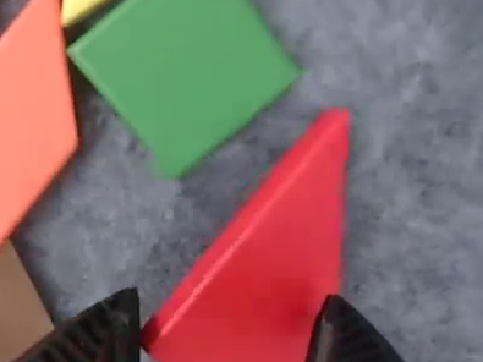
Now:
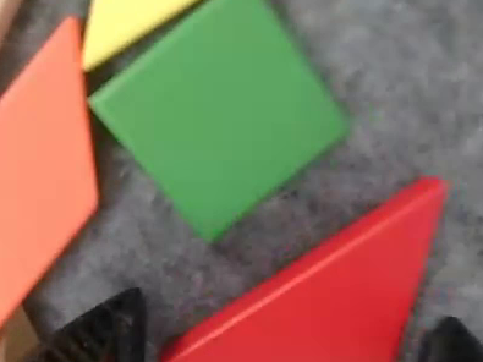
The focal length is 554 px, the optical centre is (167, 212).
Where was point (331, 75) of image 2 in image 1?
[282, 32]
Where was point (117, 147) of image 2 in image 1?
[95, 94]
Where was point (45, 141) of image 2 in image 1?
[30, 87]
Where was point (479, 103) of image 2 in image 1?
[414, 55]
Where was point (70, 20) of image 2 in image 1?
out of view
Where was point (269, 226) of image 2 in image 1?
[232, 170]
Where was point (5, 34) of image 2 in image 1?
out of view
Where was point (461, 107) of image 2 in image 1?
[398, 59]
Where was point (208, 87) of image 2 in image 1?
[172, 38]
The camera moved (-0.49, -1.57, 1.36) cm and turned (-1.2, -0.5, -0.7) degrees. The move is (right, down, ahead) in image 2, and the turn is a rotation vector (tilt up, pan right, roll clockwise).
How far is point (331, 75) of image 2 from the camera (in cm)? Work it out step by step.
Same point in image 1: (282, 32)
Lens distortion: small
Without the rotation = (282, 32) rotated by (1.2, 0.5, 0.7) degrees = (290, 20)
Disparity in y = 20 - 75 = -55 px
Pixels from centre = 20 - 212 = -192 px
Depth = (focal length * move down - pixels from centre * move ahead) / disparity = (554 * (-1.57) - (-192) * 1.36) / (-55) = (-869.78 - (-261.12)) / (-55) = -608.66 / (-55) = 11.1 cm
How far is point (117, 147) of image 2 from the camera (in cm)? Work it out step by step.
Same point in image 1: (95, 94)
Lens distortion: small
Without the rotation = (95, 94) rotated by (1.2, 0.5, 0.7) degrees = (101, 81)
Disparity in y = 81 - 147 = -66 px
Pixels from centre = 81 - 212 = -131 px
Depth = (focal length * move down - pixels from centre * move ahead) / disparity = (554 * (-1.57) - (-131) * 1.36) / (-66) = (-869.78 - (-178.16)) / (-66) = -691.62 / (-66) = 10.5 cm
